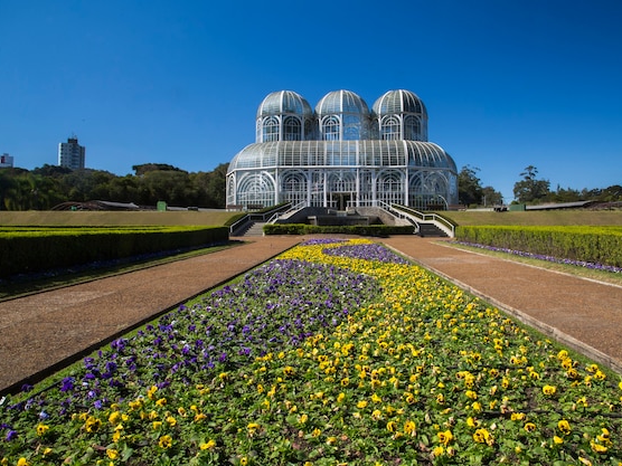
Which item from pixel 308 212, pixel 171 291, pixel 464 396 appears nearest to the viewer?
pixel 464 396

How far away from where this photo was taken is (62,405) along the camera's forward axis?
341 cm

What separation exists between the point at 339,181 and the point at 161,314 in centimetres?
4139

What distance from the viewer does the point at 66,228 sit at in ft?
65.0

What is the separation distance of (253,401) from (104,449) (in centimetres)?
110

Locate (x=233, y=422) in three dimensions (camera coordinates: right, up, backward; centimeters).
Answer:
(-55, -136, -301)

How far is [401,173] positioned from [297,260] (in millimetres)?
35947

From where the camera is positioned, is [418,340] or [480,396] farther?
[418,340]

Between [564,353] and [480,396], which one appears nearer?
[480,396]

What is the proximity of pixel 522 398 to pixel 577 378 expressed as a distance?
0.72 meters

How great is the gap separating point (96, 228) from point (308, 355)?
1650 centimetres

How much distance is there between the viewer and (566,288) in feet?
26.4

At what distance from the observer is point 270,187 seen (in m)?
47.2

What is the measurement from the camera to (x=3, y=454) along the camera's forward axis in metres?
2.77

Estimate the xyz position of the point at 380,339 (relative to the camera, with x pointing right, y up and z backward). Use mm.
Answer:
(789, -1195, -4700)

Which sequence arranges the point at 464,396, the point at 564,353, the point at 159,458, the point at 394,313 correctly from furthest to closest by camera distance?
1. the point at 394,313
2. the point at 564,353
3. the point at 464,396
4. the point at 159,458

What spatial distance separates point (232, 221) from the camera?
31331mm

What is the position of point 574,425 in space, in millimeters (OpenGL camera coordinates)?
(1899, -1386, -2964)

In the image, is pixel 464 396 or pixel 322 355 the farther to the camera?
pixel 322 355

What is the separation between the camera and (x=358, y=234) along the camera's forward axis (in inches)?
1158

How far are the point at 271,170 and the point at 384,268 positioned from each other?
37633 millimetres

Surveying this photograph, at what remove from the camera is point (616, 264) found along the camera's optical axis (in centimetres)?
1067

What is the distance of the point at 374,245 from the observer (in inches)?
729
